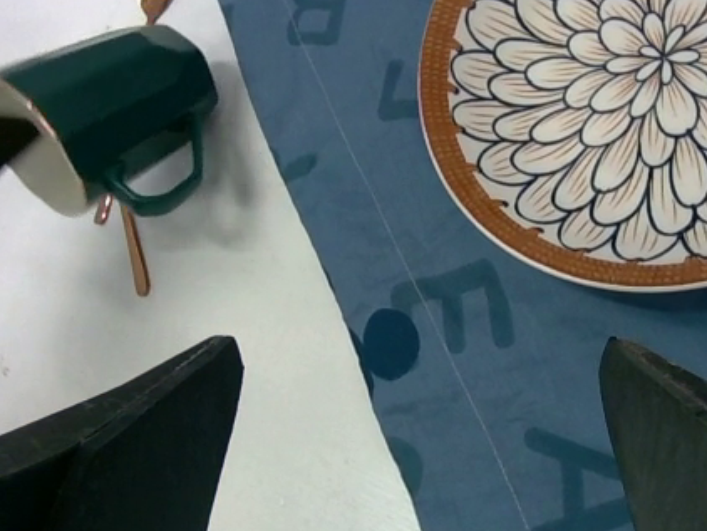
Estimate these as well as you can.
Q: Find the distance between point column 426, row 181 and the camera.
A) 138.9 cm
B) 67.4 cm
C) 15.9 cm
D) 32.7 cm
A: D
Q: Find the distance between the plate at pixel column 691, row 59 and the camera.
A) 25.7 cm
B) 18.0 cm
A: A
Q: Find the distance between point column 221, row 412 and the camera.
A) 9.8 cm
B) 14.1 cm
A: B
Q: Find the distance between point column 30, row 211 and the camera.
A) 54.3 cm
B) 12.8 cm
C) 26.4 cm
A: A
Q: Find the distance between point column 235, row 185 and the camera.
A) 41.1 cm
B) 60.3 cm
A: A
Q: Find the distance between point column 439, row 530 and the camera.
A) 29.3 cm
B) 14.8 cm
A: A
